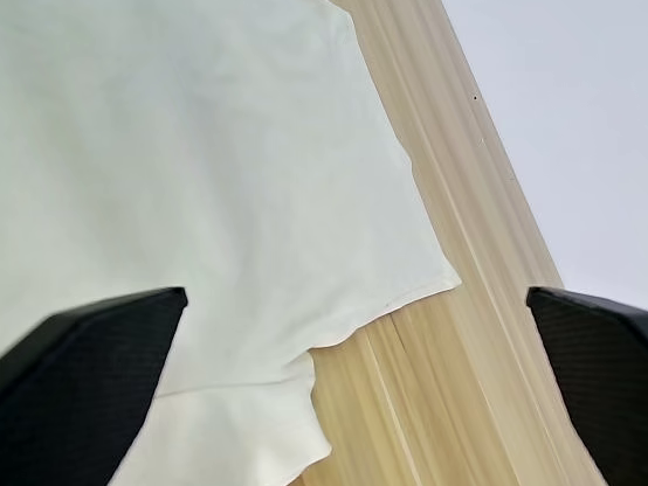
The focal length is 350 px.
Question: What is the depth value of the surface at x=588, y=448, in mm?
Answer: Maybe 72 mm.

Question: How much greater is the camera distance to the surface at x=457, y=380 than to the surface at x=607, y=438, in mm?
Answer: Around 222 mm, I think.

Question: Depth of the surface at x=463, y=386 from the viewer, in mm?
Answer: I'd say 289 mm.

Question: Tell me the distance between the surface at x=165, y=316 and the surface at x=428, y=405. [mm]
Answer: Best guess: 227 mm.

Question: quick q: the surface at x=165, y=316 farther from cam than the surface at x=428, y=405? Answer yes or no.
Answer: No

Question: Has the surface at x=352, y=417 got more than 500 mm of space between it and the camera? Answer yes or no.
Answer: No

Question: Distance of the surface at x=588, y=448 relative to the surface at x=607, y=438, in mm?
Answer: Somewhere around 10 mm.

